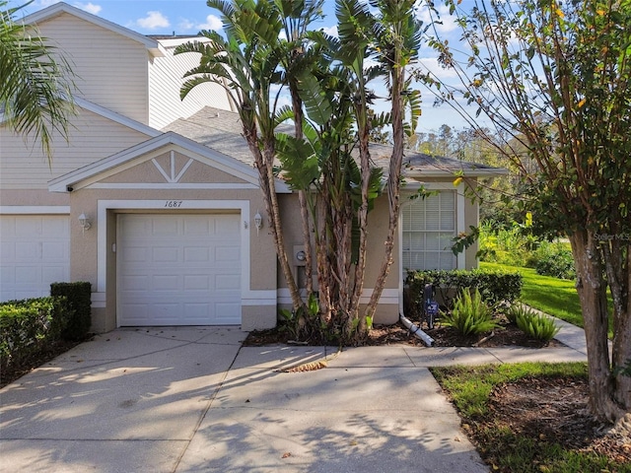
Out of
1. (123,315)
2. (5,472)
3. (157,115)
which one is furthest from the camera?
(157,115)

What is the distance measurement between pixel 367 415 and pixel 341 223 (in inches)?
137

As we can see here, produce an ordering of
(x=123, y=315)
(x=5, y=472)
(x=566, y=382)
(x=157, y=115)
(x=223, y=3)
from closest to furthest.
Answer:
(x=5, y=472)
(x=566, y=382)
(x=223, y=3)
(x=123, y=315)
(x=157, y=115)

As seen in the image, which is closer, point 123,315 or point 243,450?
point 243,450

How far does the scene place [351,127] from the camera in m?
7.49

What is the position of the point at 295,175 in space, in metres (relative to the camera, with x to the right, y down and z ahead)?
(-0.31, -0.94, 6.78)

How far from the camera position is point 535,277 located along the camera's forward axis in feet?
52.7

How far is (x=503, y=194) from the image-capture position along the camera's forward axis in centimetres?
420

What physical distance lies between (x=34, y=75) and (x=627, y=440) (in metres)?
7.94

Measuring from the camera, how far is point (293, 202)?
8211mm

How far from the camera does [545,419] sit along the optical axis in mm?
4312

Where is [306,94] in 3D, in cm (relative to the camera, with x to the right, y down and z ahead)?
(-14, -217, 664)

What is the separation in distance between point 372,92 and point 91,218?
18.1 feet

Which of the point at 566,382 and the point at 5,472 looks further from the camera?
the point at 566,382

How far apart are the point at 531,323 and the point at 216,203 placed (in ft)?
19.4

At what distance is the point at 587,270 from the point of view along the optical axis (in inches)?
162

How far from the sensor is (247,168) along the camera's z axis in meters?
8.02

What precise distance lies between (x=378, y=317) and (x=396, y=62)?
465 cm

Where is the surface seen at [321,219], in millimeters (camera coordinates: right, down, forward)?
(110, -296, 7480)

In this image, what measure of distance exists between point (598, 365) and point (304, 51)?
5.76 m

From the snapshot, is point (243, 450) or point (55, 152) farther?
point (55, 152)

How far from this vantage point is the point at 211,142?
11055 mm

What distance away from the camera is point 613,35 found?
3.48m
